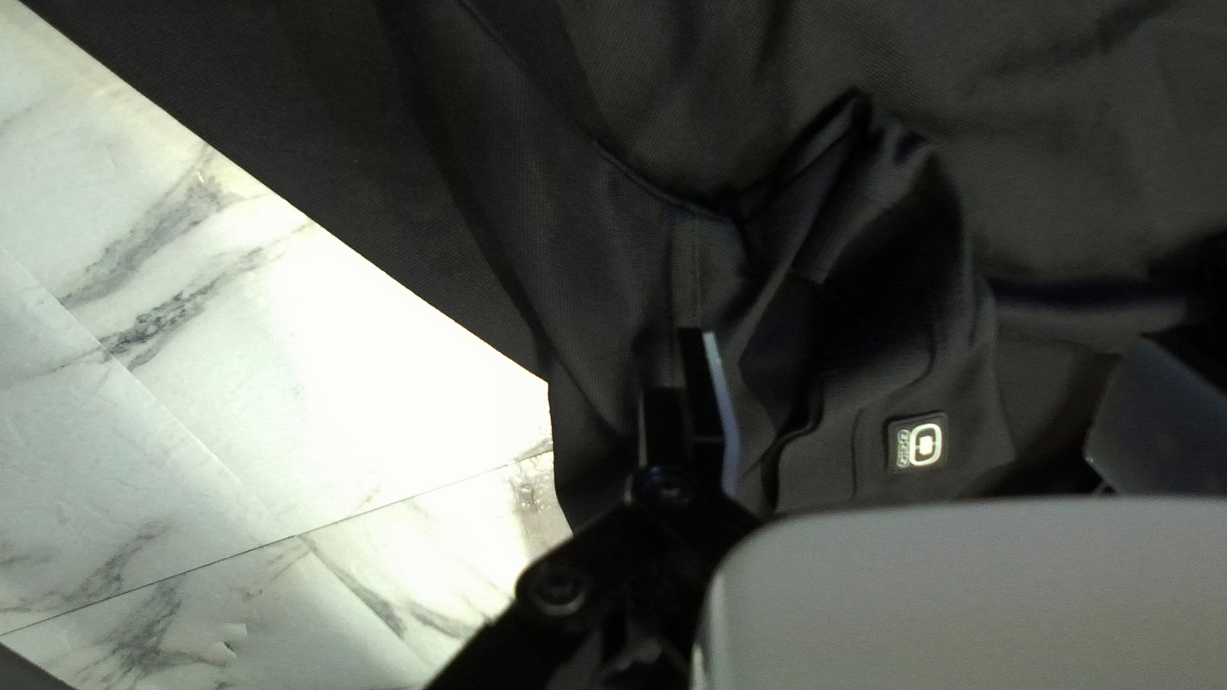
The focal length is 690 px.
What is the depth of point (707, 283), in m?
0.20
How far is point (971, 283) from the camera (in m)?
0.18
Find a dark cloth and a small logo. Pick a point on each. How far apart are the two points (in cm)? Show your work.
Dark cloth: pixel (615, 171), depth ≈ 19.0 cm
Small logo: pixel (918, 441), depth ≈ 24.5 cm
Difference across the image ≈ 13.4 cm
Depth difference = 24.5 − 19.0 = 5.5 cm
Total distance = √(difference across the image² + depth difference²) = √(13.4² + 5.5²) = 14.5 cm
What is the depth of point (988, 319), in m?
0.21
